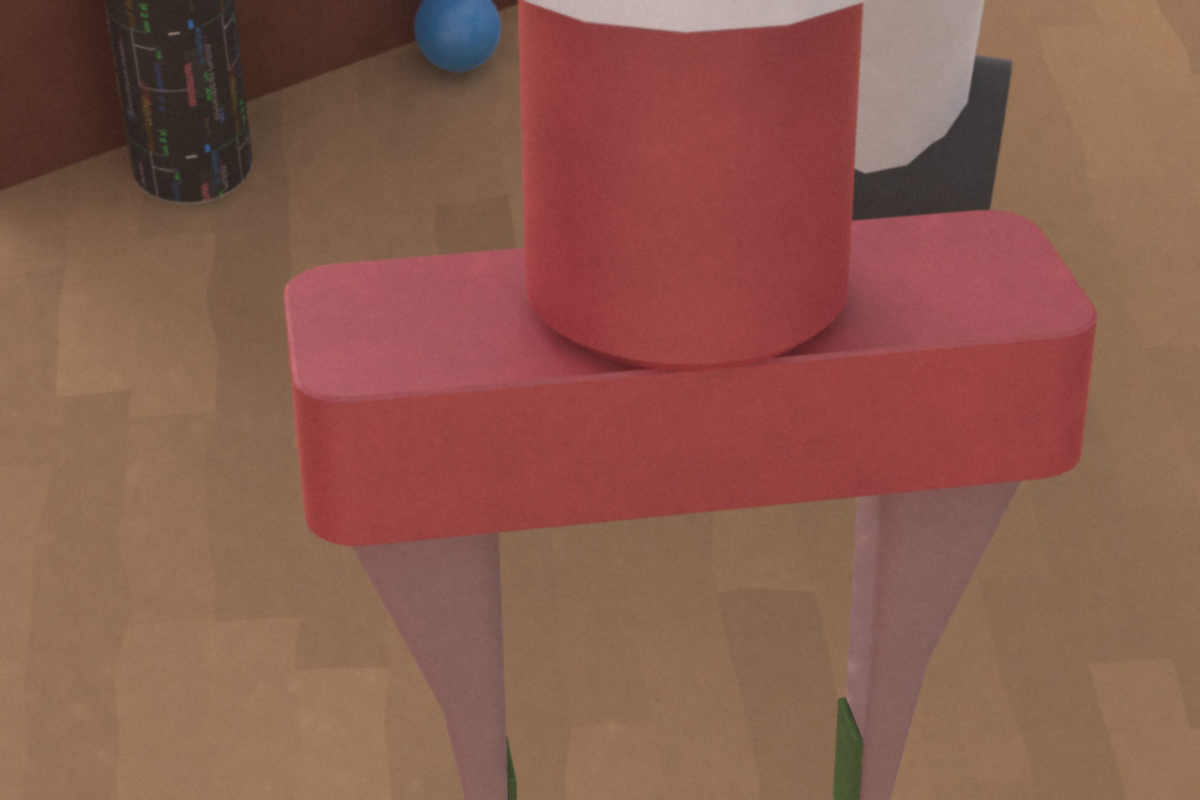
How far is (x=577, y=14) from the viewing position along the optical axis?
36.4 cm

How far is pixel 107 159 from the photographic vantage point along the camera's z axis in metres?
1.085

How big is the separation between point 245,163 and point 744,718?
0.353 m

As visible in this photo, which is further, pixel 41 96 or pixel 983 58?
pixel 41 96

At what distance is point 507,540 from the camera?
36.99 inches

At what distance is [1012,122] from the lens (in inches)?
43.80

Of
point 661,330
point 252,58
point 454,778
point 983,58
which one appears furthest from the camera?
point 252,58

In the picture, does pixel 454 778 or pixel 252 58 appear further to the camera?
pixel 252 58

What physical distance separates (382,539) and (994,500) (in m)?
0.113

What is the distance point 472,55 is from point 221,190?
0.134 m

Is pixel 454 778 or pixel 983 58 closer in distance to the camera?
pixel 454 778

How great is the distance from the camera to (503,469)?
1.335 feet

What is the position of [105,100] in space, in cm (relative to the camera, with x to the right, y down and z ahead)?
(-21.7, -13.1, 106.9)

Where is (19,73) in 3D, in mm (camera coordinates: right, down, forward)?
(-247, -139, 1034)

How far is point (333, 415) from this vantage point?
39.7 cm

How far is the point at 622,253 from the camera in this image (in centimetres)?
38.9

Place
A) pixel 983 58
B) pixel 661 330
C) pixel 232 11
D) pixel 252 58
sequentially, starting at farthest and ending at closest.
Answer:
1. pixel 252 58
2. pixel 232 11
3. pixel 983 58
4. pixel 661 330

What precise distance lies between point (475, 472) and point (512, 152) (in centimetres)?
69.8

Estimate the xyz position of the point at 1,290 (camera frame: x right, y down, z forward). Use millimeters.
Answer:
(-253, -46, 1028)

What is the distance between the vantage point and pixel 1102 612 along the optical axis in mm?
921

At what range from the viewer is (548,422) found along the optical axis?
15.88 inches

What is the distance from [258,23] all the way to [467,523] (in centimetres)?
71.3

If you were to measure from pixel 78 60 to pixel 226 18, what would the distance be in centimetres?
8.1
